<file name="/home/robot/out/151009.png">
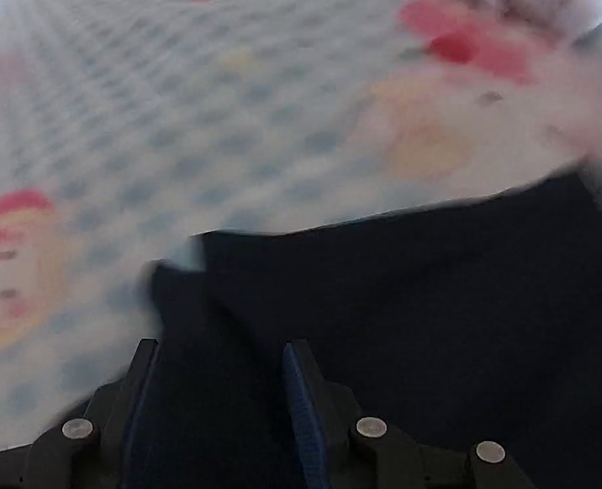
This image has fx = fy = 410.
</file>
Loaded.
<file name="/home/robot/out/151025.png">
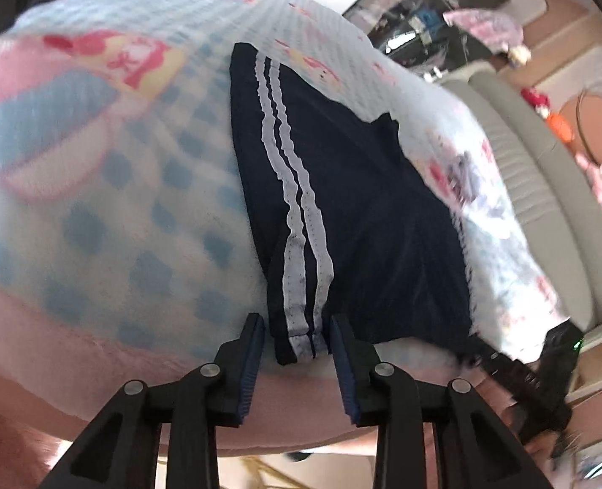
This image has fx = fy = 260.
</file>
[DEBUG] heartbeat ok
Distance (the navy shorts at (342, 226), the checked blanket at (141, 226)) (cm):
11.2
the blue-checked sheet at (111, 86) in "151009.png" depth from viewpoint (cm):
25.2
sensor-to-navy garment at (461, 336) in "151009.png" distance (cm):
12.6
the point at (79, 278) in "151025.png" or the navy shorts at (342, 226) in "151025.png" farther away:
navy shorts at (342, 226) in "151025.png"
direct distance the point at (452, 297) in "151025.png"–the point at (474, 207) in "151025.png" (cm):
33.0
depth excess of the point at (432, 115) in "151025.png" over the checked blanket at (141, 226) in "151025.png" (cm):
63.0
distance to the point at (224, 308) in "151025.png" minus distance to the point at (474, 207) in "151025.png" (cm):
-35.7
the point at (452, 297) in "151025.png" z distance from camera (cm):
23.6
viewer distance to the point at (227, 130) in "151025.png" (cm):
14.1
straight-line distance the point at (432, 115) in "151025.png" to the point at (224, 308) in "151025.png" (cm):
90.6
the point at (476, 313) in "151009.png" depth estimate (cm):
13.0
